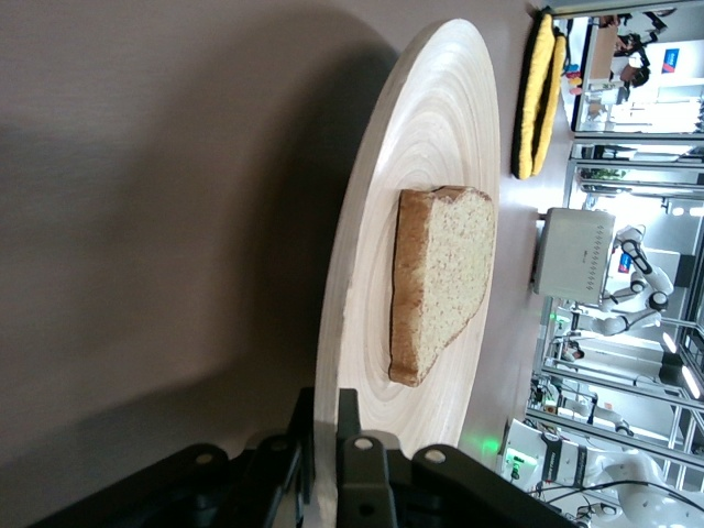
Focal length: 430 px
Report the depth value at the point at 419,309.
24.3 centimetres
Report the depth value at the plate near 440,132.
25.7 centimetres
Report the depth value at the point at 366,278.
21.1 centimetres
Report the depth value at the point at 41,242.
10.5 centimetres
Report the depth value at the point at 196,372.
15.7 centimetres
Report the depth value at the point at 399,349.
25.1 centimetres
